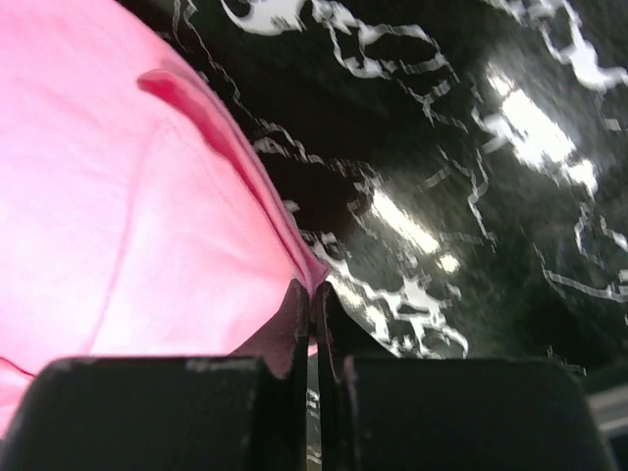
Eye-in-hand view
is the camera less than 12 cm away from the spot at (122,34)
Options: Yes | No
No
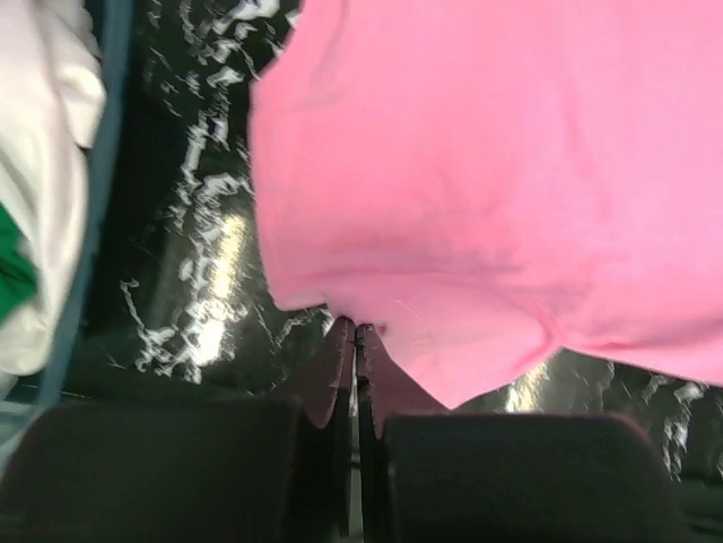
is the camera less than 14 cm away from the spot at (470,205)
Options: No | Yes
No
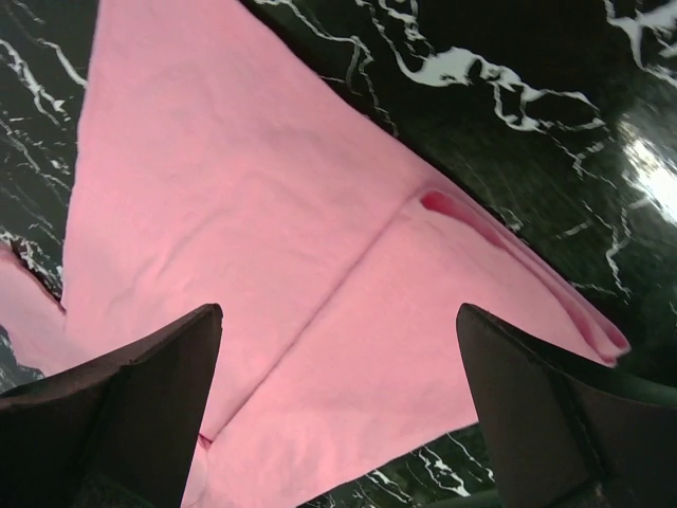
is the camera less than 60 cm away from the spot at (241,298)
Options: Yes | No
Yes
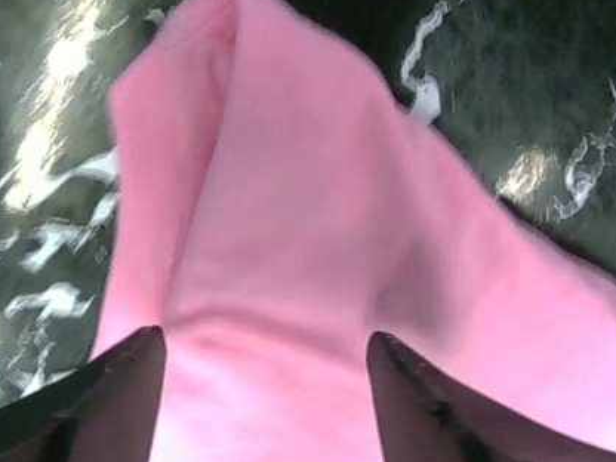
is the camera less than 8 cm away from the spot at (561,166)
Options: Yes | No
No
